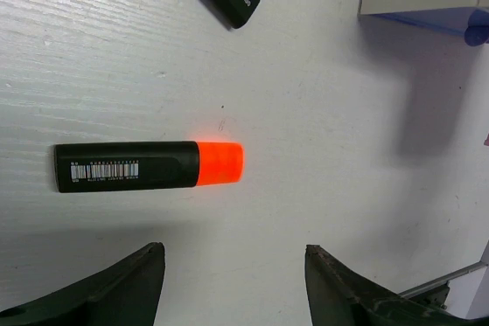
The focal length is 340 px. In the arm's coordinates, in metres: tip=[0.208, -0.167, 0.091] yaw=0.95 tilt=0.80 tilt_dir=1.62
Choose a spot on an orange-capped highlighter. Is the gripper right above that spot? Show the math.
Orange-capped highlighter: pixel (95, 166)
Going straight down, the gripper lands at: (154, 198)
Offset right in the image ≈ -0.032 m
Offset up in the image ≈ 0.030 m
Image right, in the arm's axes = (cos(yaw), sin(yaw)) = (cos(0.95), sin(0.95)) = (0.582, 0.813)
Image up, in the arm's axes = (-sin(yaw), cos(yaw)) = (-0.813, 0.582)
Move = offset right * image right + offset up * image up = -0.032 * (0.582, 0.813) + 0.030 * (-0.813, 0.582) = (-0.043, -0.009) m
Target = tip + move = (0.208, -0.167) + (-0.043, -0.009) = (0.165, -0.176) m
Length of the move = sqrt((-0.043)^2 + (-0.009)^2) = 0.044 m
Lined up (within 0.02 m)? 0.044 >= 0.02, so no
